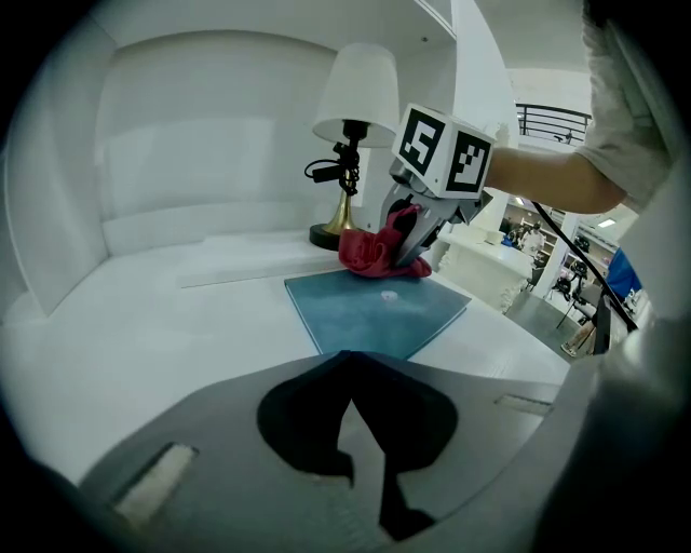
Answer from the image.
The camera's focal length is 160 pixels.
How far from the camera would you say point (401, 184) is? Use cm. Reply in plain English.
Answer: The distance from the camera to point (401, 184) is 18.4 cm.
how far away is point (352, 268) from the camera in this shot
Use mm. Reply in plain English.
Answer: The estimated depth of point (352, 268) from the camera is 216 mm.
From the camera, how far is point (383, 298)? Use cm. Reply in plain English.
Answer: In this image, the depth of point (383, 298) is roughly 18.5 cm.
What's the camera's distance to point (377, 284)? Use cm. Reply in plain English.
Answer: The distance between the lens and point (377, 284) is 21.2 cm.
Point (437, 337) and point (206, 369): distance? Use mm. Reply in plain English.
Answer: The vector from point (437, 337) to point (206, 369) has a length of 199 mm.
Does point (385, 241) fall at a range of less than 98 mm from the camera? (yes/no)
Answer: No
